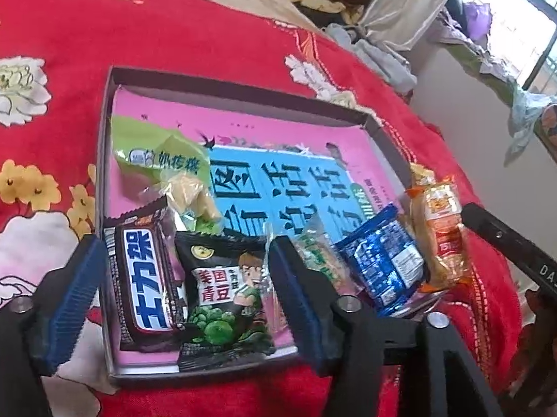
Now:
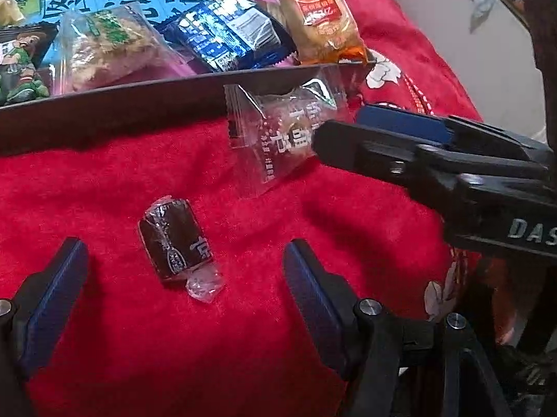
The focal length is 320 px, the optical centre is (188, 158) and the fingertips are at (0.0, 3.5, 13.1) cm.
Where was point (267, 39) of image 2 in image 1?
[418, 278]
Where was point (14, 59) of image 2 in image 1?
[248, 300]
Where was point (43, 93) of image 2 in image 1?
[268, 335]
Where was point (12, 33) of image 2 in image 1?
[228, 249]
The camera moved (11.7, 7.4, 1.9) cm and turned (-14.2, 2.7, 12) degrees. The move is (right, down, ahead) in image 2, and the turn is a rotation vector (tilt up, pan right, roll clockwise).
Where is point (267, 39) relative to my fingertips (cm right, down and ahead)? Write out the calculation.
Match in image 1: (418, 278)
Lens distortion: too large to triangulate
Depth ≈ 17.3 cm
Right of the camera ≈ 4.6 cm
Down from the camera ≈ -6.9 cm
Offset = (right, down, depth) - fingertips = (4.6, -6.9, 17.3) - (0.0, 3.5, 13.1) = (4.6, -10.4, 4.2) cm
Between the fingers? no
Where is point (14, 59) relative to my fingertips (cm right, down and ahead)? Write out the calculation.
Match in image 1: (248, 300)
Lens distortion: too large to triangulate
Depth ≈ 13.5 cm
Right of the camera ≈ -8.6 cm
Down from the camera ≈ -4.9 cm
Offset = (right, down, depth) - fingertips = (-8.6, -4.9, 13.5) - (0.0, 3.5, 13.1) = (-8.6, -8.4, 0.4) cm
Between the fingers? no
